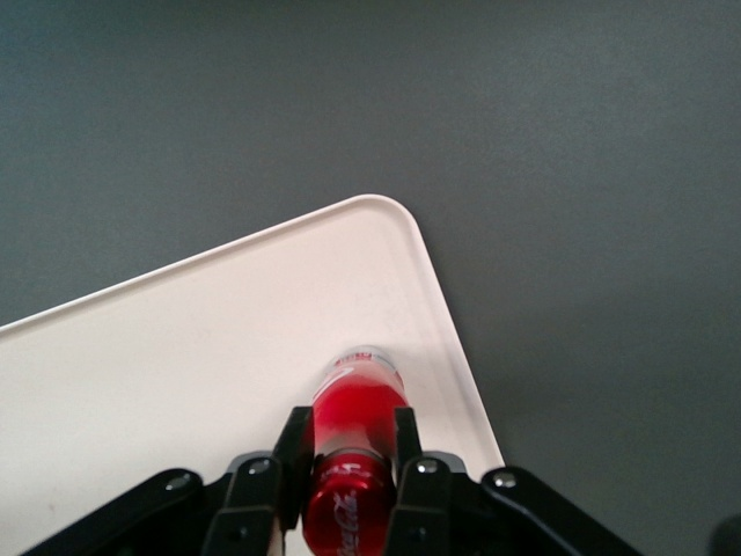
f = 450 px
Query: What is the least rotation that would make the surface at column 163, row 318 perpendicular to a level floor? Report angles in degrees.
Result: 90
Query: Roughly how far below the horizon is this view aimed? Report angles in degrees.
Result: 88
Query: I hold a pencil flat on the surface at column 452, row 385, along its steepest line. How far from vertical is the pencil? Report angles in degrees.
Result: 90
